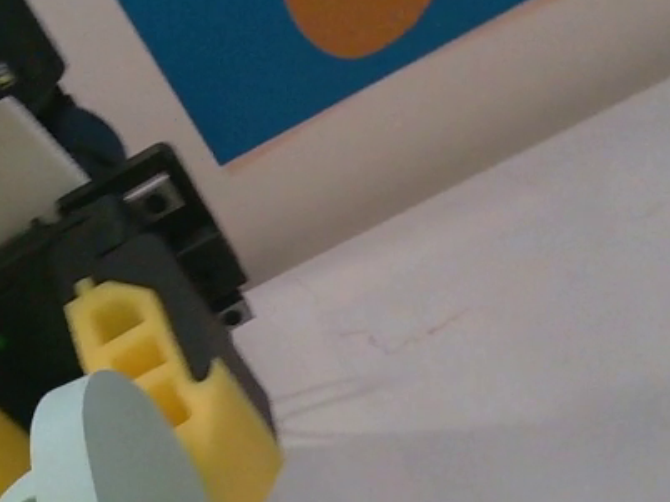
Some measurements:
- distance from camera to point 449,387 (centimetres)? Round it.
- 53 centimetres
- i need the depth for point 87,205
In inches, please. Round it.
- 6 inches
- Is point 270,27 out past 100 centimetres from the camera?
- no
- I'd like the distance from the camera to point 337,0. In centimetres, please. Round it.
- 68 centimetres
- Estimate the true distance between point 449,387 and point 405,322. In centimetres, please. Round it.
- 10 centimetres
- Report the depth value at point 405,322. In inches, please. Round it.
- 24 inches
